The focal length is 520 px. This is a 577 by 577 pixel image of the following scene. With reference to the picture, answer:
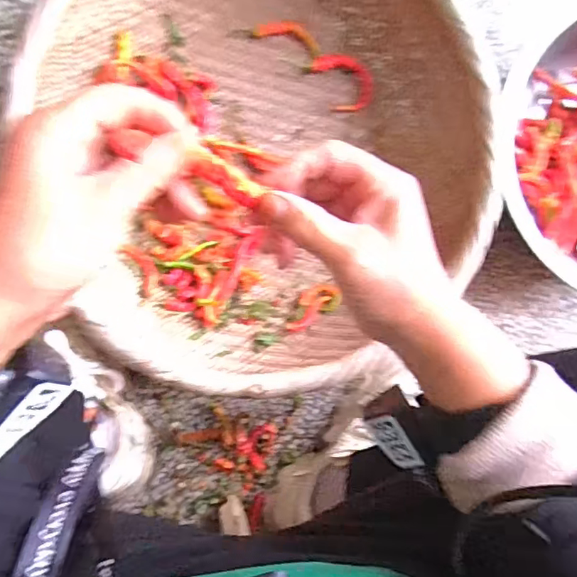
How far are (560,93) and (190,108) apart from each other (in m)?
0.494

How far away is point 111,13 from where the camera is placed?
0.584 metres

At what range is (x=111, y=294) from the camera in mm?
567

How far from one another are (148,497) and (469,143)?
0.561m

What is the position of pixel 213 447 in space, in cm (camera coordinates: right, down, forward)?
(-9.3, 19.7, 65.1)

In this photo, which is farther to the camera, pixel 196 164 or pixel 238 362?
pixel 238 362

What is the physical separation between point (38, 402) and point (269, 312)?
0.386 m

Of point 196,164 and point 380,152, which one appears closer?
point 196,164

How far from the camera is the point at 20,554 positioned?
0.294m

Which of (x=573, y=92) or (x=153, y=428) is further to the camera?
(x=573, y=92)

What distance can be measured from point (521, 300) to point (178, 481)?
0.505 metres

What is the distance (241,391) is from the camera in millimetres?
527

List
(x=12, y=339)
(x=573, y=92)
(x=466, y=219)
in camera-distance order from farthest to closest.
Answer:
(x=573, y=92)
(x=466, y=219)
(x=12, y=339)

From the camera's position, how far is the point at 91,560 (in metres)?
0.304

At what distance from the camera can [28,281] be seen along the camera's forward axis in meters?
0.208

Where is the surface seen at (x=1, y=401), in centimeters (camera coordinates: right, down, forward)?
(-14.1, 5.6, 25.7)

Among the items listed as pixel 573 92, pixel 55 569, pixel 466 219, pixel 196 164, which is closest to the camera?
pixel 196 164

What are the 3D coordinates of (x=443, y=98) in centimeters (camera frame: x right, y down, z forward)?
(17.9, -21.9, 60.3)

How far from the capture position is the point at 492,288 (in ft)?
2.291

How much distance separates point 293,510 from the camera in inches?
23.50

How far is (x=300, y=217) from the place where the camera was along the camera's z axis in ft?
0.840

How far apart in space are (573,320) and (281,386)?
1.442ft

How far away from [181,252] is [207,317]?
8.4cm
